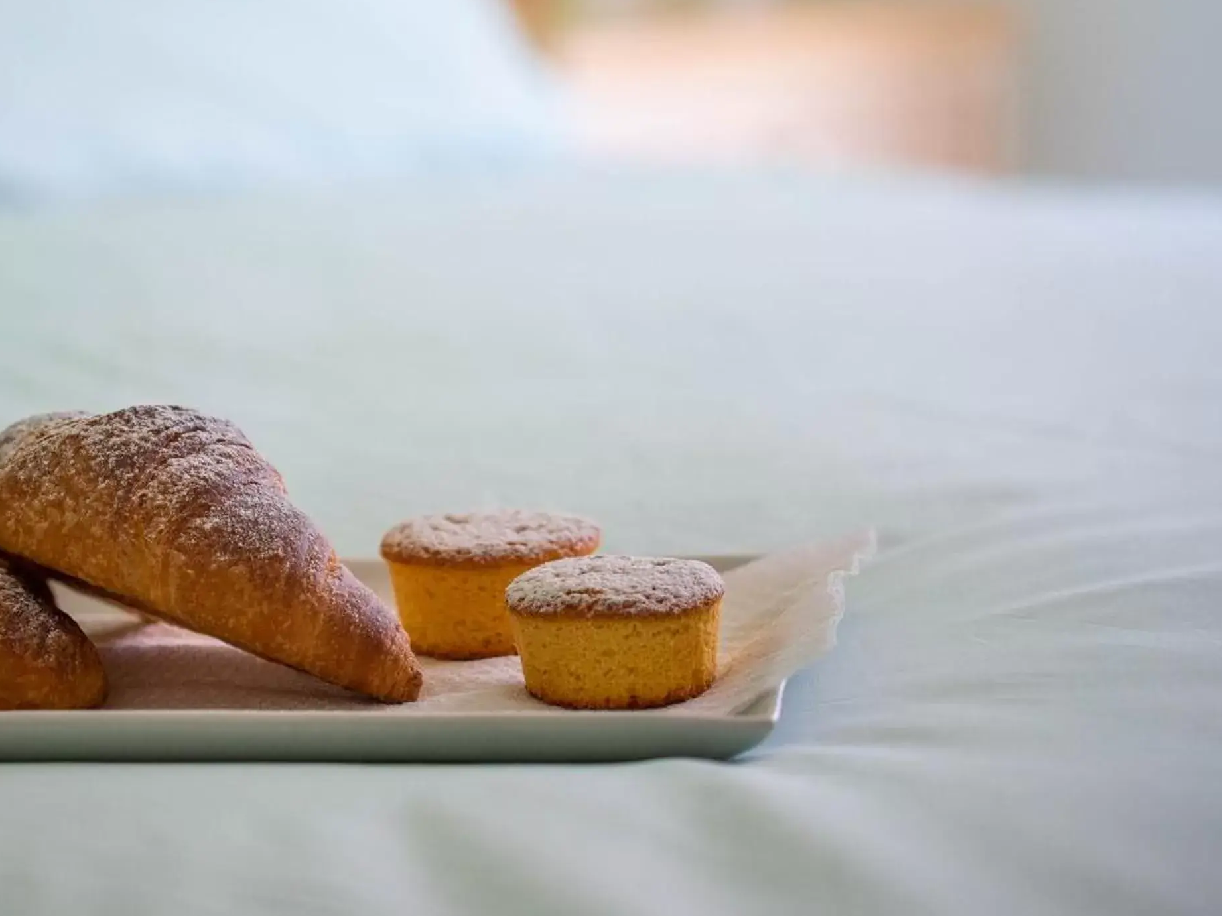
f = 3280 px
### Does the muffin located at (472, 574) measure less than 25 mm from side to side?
Nope.

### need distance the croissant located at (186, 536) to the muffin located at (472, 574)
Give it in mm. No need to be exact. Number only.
93

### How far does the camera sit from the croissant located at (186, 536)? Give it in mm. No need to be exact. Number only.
879

